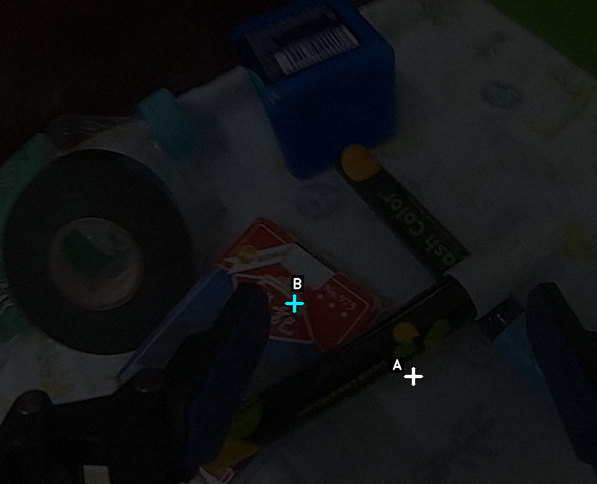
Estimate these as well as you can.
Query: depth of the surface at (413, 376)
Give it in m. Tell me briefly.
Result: Maybe 0.148 m.
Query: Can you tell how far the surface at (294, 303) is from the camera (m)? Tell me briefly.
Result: It's about 0.152 m away.
